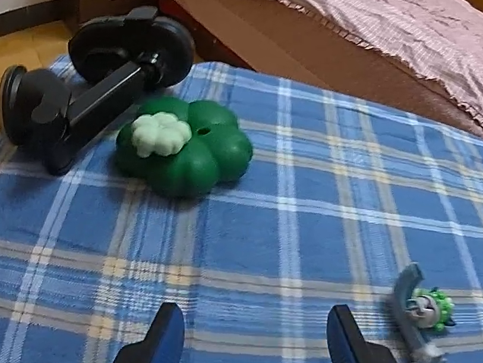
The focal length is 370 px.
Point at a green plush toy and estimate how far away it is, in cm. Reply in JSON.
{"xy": [180, 146], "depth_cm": 22.0}
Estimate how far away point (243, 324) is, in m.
0.195
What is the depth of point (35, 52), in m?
1.267
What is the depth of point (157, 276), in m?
0.201
